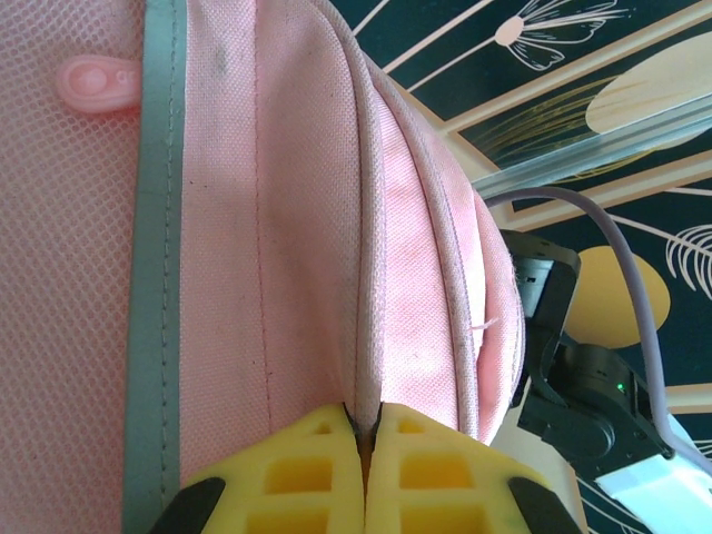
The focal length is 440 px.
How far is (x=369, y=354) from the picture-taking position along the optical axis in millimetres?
87

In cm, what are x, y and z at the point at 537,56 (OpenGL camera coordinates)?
(22.3, 25.8, -52.8)

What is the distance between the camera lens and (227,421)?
3.85 inches

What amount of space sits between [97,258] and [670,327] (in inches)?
32.70

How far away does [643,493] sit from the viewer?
28.7 cm

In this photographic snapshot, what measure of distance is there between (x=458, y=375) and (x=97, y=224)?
3.77 inches

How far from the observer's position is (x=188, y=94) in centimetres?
11.0

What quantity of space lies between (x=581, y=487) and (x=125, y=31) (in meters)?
0.88

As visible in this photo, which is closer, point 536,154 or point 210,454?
point 210,454

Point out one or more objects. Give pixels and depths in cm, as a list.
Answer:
- grey strip (156, 278): 9.7 cm
- bag (278, 223): 10.9 cm

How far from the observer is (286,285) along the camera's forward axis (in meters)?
0.11

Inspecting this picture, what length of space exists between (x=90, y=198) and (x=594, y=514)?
2.909 ft

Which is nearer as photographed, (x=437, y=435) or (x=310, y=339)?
(x=437, y=435)

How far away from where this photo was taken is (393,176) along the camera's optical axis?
0.395 ft

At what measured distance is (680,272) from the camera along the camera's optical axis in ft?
2.29

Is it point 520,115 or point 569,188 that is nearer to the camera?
point 520,115

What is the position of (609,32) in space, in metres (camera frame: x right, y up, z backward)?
(0.295, 0.274, -0.503)

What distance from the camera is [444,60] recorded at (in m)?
0.51
